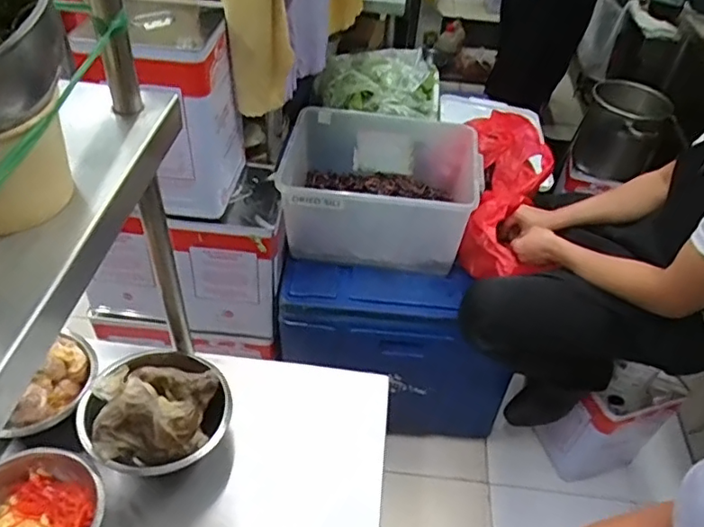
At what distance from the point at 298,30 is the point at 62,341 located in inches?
34.14

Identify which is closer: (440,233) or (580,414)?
(440,233)

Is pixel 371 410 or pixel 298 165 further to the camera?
pixel 298 165

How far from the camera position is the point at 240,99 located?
1.226 m

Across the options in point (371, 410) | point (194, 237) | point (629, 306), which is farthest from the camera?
point (194, 237)

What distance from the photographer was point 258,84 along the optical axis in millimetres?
1199

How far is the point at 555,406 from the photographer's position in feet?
4.961

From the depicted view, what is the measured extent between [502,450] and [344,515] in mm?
1051

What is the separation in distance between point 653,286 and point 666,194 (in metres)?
0.291

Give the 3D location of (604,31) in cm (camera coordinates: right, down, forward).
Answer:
(89.5, -82.2, 206.2)

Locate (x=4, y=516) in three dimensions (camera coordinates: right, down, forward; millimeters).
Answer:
(-374, 273, 627)

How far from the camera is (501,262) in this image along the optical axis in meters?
1.305

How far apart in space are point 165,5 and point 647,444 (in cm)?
166.8

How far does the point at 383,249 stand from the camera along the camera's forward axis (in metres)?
1.372

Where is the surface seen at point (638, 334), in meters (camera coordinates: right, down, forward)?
(0.557, 0.139, 1.130)

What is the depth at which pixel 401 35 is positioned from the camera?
2.538m

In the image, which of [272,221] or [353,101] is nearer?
[272,221]

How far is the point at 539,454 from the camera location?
1.678 m

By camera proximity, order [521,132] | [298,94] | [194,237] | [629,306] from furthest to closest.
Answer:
[521,132] > [298,94] > [194,237] > [629,306]

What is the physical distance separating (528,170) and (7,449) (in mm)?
1389

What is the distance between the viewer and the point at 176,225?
1.231 meters

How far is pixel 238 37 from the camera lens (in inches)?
44.43

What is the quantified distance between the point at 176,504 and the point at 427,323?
792 mm
